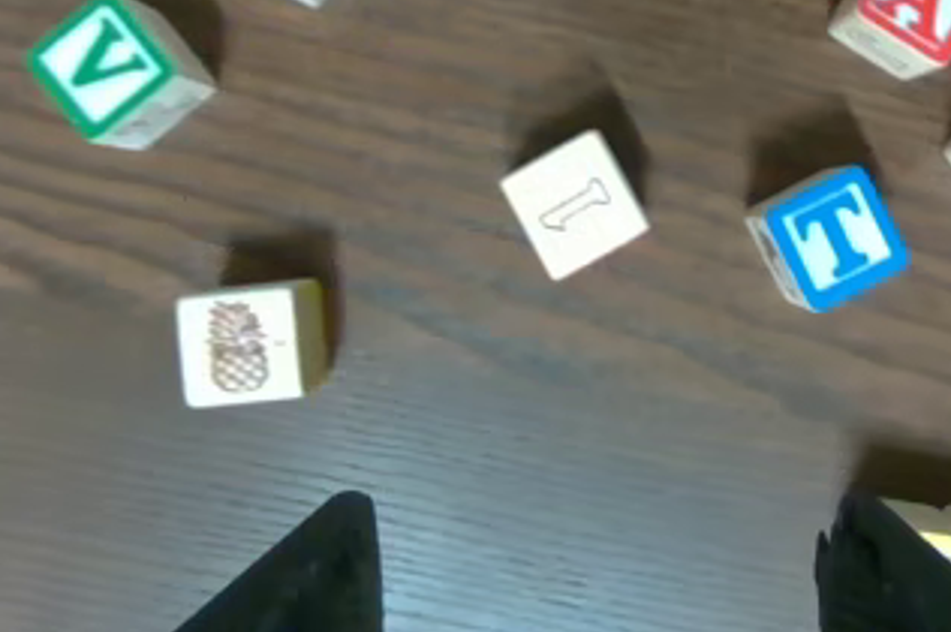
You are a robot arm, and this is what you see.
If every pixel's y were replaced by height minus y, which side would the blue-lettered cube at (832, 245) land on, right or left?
right
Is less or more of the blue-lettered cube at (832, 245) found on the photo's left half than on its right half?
less
